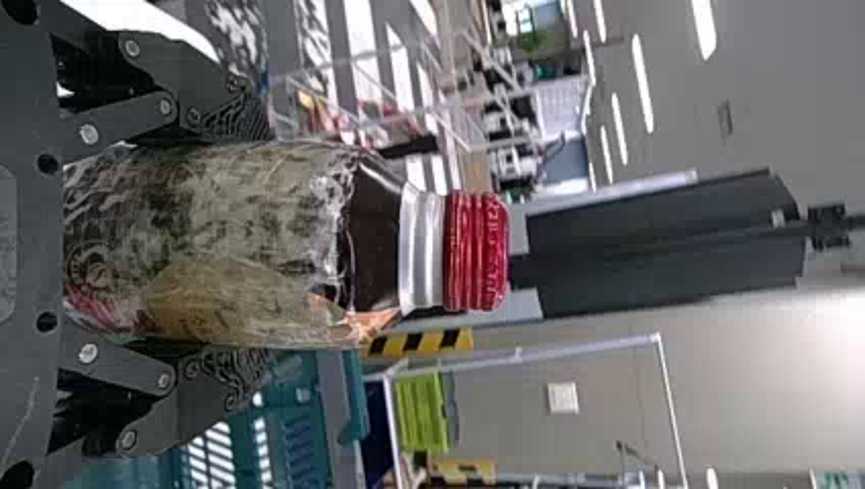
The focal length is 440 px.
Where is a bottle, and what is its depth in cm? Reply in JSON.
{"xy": [256, 243], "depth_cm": 11.8}
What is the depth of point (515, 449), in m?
2.065
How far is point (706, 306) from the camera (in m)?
1.852
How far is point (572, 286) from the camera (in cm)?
132.9
